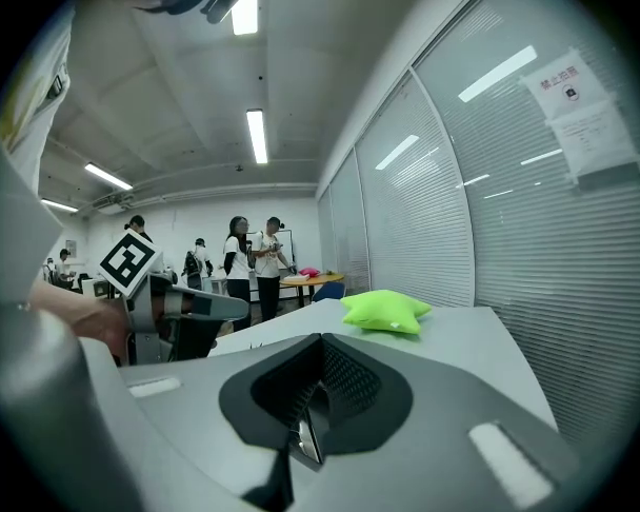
Input: Estimate the distance from the camera to the spot at 297,303. I need it in meters.
Output: 3.19
Input: Please give distance of the pillow at 385,309 from the spot at 359,137. I need it in meters.
Output: 1.75
Input: Looking at this photo, what's the depth of the spot at 318,165 in meters?
Output: 3.06
Input: Is the distance from the camera to the spot at 453,298 greater than the distance to the pillow at 385,309? Return a boolean.
Output: True
Input: I want to know how far the spot at 230,146 is from the camera. I need it in meters.
Output: 2.66
Input: dist the spot at 453,298 to the spot at 300,287 in meters?
Output: 1.91
Input: Can you tell how far the spot at 359,137 is from the camera in meters?
Output: 1.45
Input: Find the distance between the spot at 461,318 and the camera. I need it in meters.
Output: 0.48
